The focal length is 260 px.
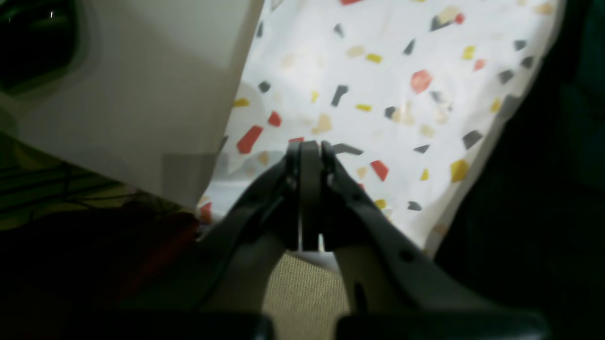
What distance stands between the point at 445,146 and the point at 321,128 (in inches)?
3.10

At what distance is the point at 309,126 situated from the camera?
166 millimetres

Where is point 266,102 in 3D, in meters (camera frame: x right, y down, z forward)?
(-0.026, -0.044, 0.162)

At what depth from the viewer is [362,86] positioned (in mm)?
160

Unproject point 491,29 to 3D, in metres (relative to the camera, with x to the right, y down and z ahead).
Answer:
(0.106, -0.083, 0.146)

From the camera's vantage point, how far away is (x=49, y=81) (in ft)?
0.603

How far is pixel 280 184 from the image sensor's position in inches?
3.74

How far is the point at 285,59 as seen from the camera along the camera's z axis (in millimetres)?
157

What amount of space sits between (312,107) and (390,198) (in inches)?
3.07

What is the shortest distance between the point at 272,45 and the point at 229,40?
0.106 feet

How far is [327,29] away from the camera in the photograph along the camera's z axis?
0.508 ft

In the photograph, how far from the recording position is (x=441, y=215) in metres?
0.166

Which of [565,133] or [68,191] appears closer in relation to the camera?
[565,133]

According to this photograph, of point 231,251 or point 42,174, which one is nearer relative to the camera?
point 231,251

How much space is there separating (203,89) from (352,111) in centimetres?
10.1

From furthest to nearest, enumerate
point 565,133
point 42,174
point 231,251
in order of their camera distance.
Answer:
point 42,174 > point 565,133 > point 231,251

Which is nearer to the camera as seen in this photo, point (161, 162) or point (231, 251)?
point (231, 251)

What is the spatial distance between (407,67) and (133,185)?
0.206 meters

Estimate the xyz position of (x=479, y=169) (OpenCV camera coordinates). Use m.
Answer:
(0.107, -0.002, 0.159)

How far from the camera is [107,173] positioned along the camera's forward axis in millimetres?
191

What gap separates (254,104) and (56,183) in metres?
0.498

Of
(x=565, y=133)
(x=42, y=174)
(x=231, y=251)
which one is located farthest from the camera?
(x=42, y=174)

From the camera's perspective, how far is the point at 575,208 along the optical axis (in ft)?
0.496
